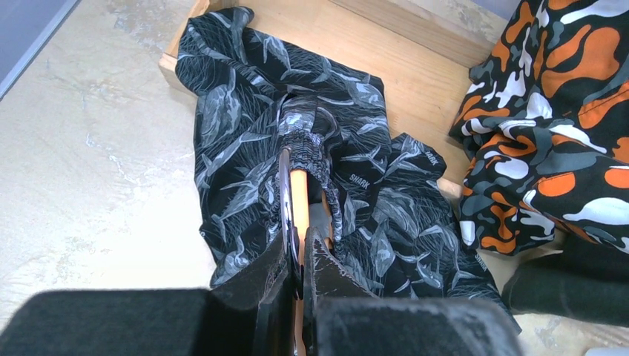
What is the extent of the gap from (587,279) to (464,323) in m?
0.391

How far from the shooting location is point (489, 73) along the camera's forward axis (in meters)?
0.417

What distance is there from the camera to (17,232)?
346 millimetres

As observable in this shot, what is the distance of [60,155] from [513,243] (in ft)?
1.809

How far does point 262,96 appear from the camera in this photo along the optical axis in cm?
37.9

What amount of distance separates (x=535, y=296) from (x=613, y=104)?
0.225 metres

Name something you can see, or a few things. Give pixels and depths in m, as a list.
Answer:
- blotch-patterned shorts [549, 133]: 0.268 m

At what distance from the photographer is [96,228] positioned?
0.360 meters

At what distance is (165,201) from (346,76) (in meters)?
0.288

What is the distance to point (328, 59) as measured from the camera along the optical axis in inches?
17.62

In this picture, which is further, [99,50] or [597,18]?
[99,50]

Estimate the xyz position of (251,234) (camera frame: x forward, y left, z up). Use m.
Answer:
(0.328, 0.070, -0.055)

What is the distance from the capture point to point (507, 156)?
1.029 ft

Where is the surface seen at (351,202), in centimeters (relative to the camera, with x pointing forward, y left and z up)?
(36.7, -3.7, -2.5)

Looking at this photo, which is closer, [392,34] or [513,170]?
[513,170]

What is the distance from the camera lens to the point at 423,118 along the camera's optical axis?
1.508ft

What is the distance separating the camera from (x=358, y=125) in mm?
383

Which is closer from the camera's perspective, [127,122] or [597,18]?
[597,18]
